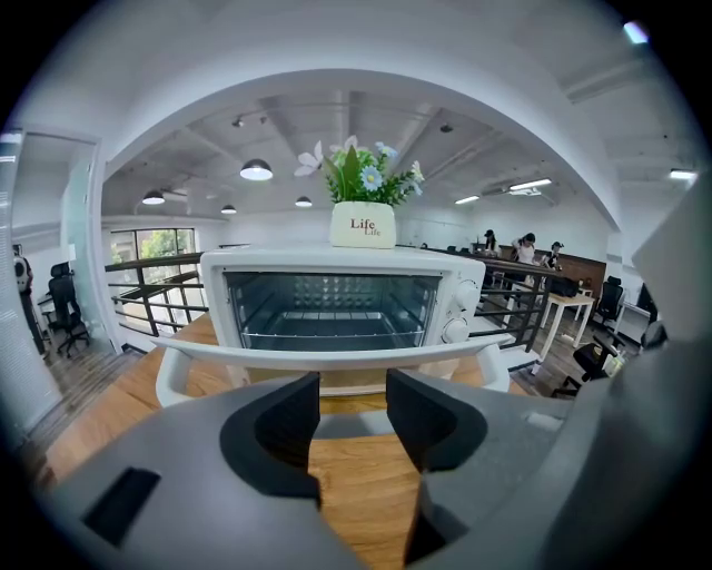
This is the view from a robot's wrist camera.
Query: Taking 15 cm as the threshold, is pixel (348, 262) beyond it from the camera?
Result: Yes
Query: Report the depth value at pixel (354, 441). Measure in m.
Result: 0.211 m
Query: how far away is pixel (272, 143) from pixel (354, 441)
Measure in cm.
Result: 482.4 cm
